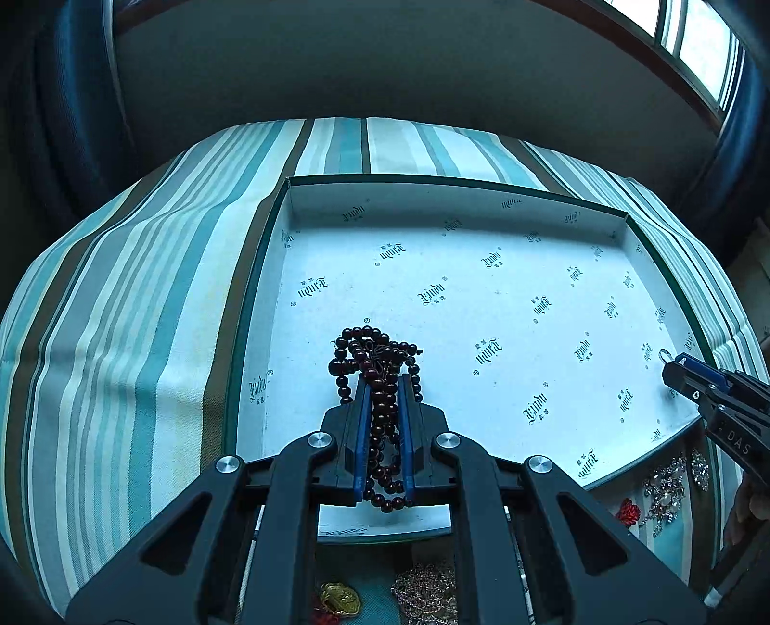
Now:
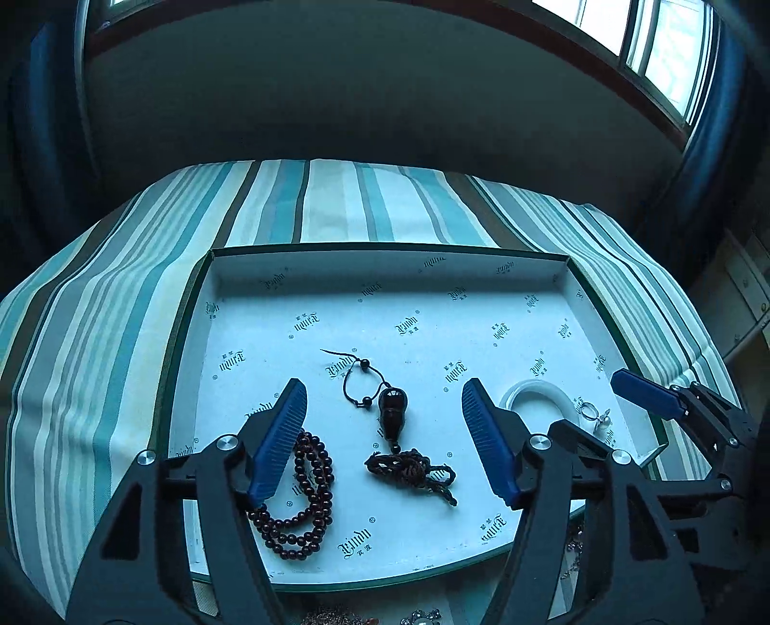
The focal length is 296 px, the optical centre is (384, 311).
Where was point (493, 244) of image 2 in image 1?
hidden
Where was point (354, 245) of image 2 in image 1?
[437, 180]
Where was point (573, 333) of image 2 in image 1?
[635, 285]
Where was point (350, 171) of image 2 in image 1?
[409, 128]
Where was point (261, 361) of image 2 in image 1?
[346, 287]
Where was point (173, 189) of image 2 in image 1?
[222, 143]
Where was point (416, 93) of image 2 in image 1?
[462, 62]
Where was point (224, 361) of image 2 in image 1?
[303, 287]
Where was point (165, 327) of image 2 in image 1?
[230, 259]
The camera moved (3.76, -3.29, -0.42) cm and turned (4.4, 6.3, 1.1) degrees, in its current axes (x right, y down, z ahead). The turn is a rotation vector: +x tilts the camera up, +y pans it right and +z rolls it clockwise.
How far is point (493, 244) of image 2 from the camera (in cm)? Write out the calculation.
Match in image 1: hidden, so can't triangulate
Depth ≈ 32.2 cm
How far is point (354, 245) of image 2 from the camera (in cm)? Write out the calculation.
Match in image 1: (437, 180)
Lens distortion: too large to triangulate
Depth ≈ 21.7 cm
